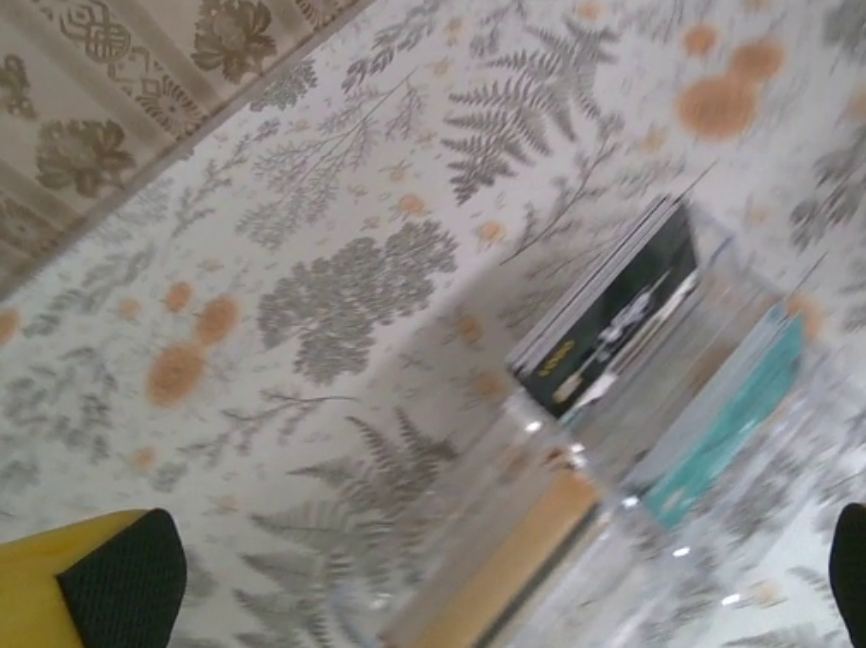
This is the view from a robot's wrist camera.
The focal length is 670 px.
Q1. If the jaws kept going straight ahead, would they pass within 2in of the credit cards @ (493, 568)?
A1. No.

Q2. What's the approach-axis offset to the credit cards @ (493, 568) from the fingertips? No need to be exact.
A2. 4in.

